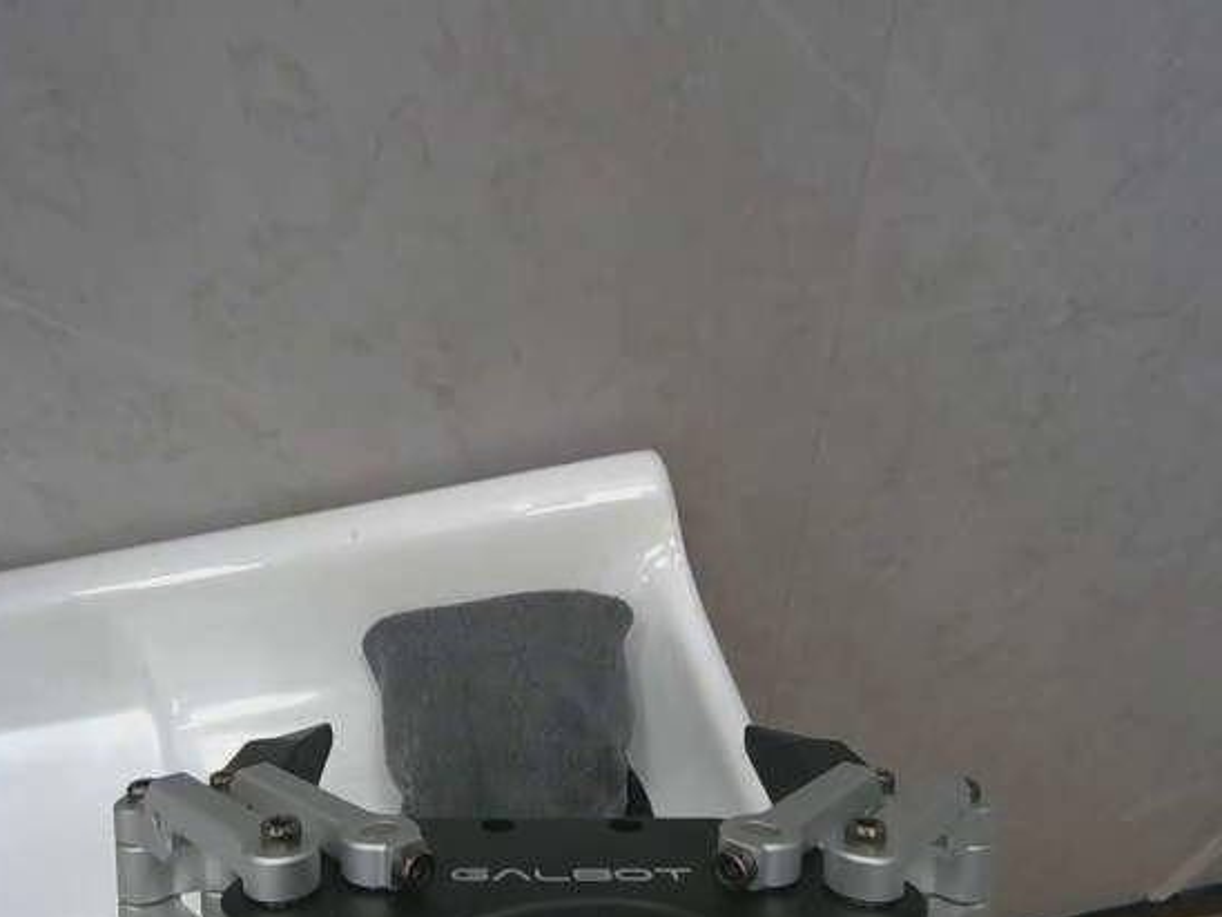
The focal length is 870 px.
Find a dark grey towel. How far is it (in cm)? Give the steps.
Pixel: (500, 690)
Edge pixels: (384, 705), (627, 705)
Size in the image = 627 - 384 = 243 px
Real size ~ 8.4 cm
Distance = focal length * real size / size in the image = 870 * 8.4 / 243 = 30.1 cm
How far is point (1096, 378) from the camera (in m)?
0.37
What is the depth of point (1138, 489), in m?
0.43
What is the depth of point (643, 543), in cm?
33.7
